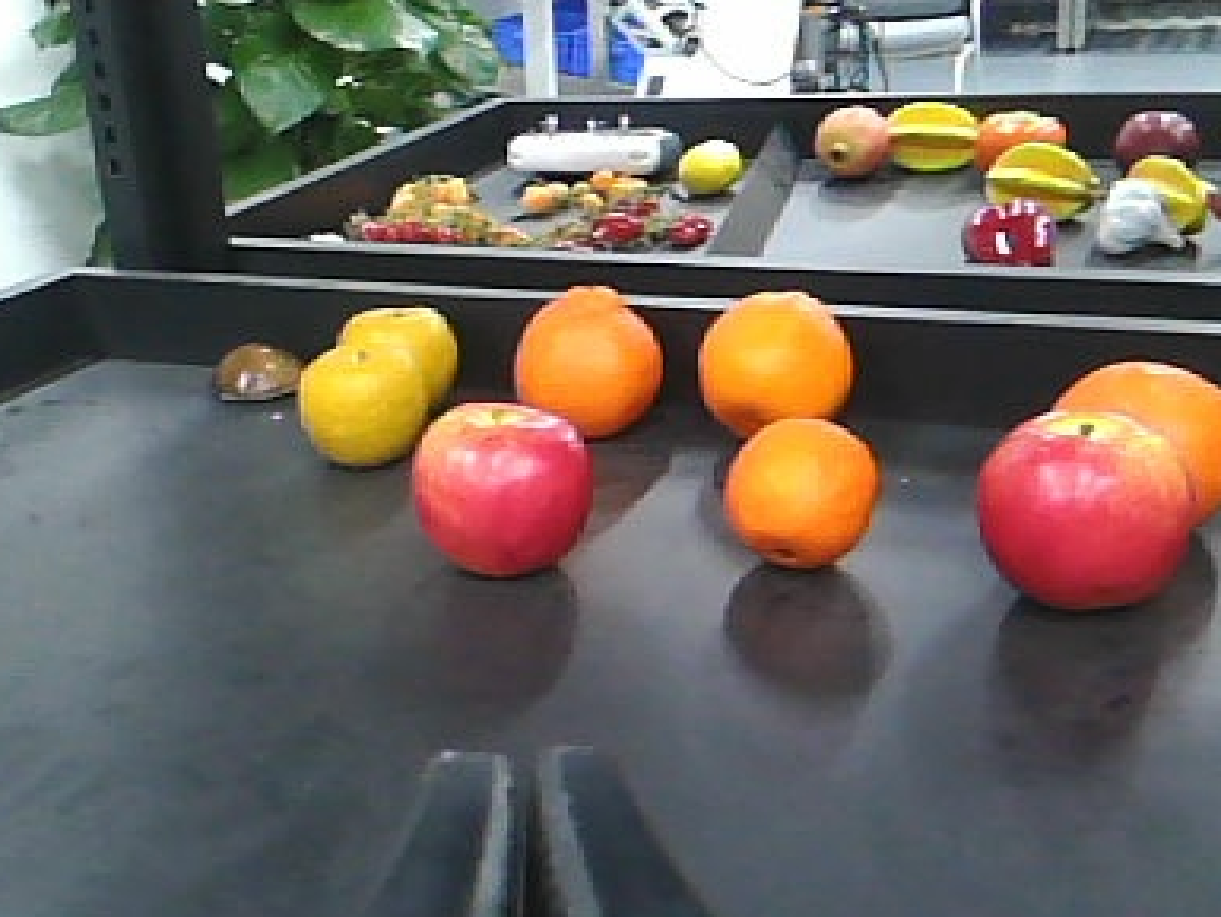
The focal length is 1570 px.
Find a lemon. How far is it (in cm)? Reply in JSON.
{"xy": [359, 391], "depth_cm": 96.4}
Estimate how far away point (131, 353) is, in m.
1.245
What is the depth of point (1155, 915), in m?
0.535
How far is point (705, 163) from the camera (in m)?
1.628
